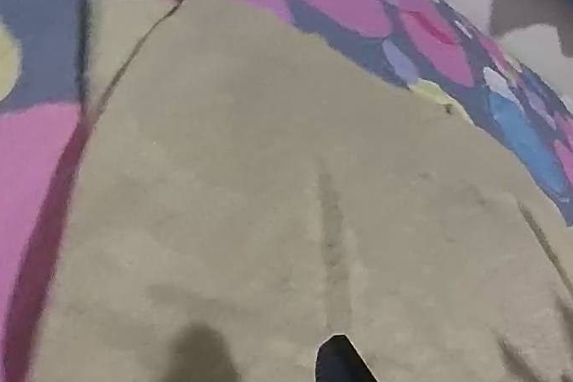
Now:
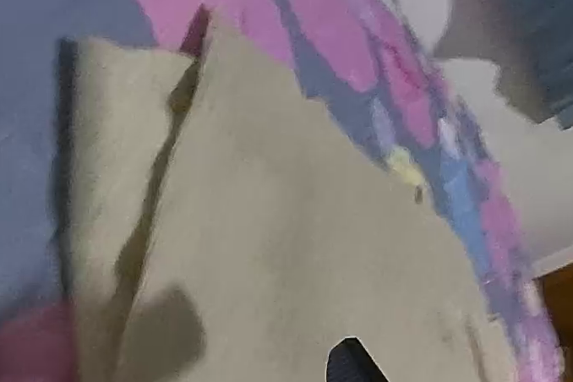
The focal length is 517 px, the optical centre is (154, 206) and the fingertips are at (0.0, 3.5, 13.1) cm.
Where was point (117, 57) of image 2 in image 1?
out of view
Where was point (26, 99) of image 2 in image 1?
[56, 22]
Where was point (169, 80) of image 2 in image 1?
[157, 11]
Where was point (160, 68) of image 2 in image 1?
[149, 4]
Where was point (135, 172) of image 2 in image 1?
[122, 43]
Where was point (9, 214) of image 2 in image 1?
[49, 68]
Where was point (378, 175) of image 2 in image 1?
[392, 90]
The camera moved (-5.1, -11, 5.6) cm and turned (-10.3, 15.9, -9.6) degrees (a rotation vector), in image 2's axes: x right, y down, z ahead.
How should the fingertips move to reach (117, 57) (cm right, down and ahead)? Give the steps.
Same point in image 1: out of view, so can't triangulate
Depth by eye ~ 16.7 cm
Right of the camera ~ -1.2 cm
Down from the camera ~ -5.0 cm
From the fingertips = (right, down, depth) - fingertips = (-1.2, -5.0, 16.7) - (0.0, 3.5, 13.1) = (-1.2, -8.5, 3.6) cm
Would the fingertips close on that exact spot? no
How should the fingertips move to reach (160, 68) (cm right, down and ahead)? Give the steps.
Same point in image 1: (149, 4)
Lens distortion: small
Corrected for the turn = (149, 4) rotated by (10.3, -15.9, 9.6) degrees = (42, -133)
Disparity in y = -133 - 68 = -201 px
Pixels from centre = -133 - 206 = -339 px
Depth = (focal length * move down - pixels from centre * move ahead) / disparity = (517 * (-11) - (-339) * 5.6) / (-201) = (-5687 - (-1898.4)) / (-201) = -3788.6 / (-201) = 18.8 cm
Right of the camera ~ 0.2 cm
Down from the camera ~ -5.2 cm
From the fingertips = (right, down, depth) - fingertips = (0.2, -5.2, 18.8) - (0.0, 3.5, 13.1) = (0.2, -8.7, 5.7) cm
Would the fingertips close on that exact spot? no
